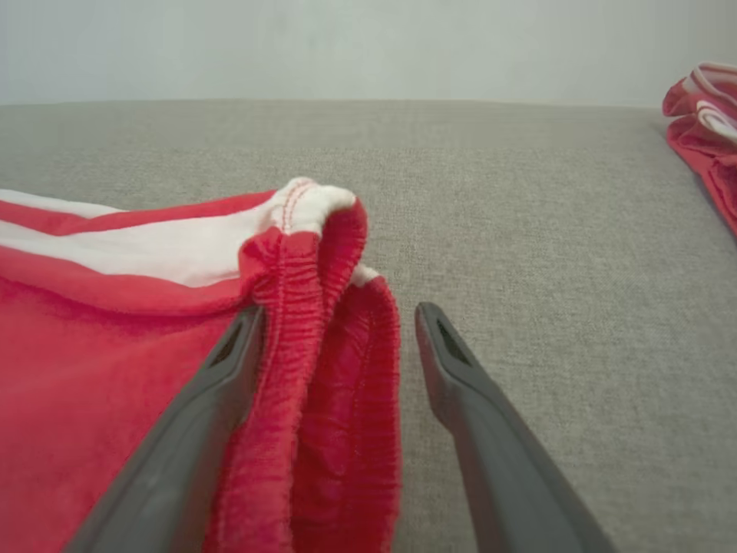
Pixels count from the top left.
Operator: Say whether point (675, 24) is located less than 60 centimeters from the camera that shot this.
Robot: Yep.
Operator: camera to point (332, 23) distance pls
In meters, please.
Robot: 0.438 meters.
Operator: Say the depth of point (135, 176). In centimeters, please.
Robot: 21.7 centimeters.
